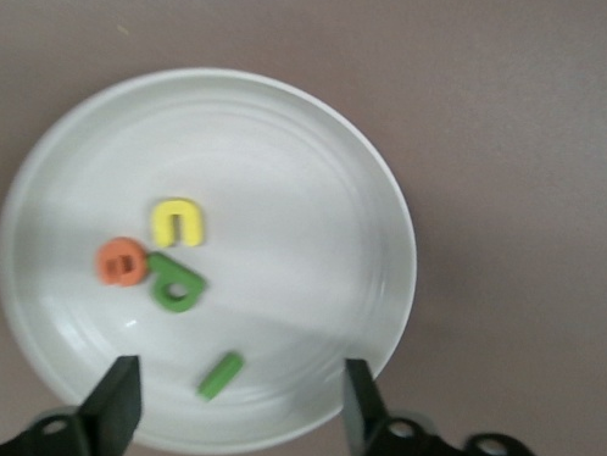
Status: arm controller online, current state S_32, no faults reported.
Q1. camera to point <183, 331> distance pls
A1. 257 millimetres.

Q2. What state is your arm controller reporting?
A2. My arm controller is reporting state S_32.

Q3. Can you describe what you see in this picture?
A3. A white plate on a plain brownish surface holds a few colourful letter-shaped pieces in yellow, orange and green, with my two dark gripper fingers at the bottom edge.

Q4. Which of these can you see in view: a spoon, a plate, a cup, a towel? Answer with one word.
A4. plate

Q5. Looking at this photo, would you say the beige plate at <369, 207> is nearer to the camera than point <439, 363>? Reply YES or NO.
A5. YES.

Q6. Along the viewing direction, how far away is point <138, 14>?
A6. 212 millimetres.

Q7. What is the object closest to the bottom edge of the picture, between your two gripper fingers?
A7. a small green stick-shaped piece

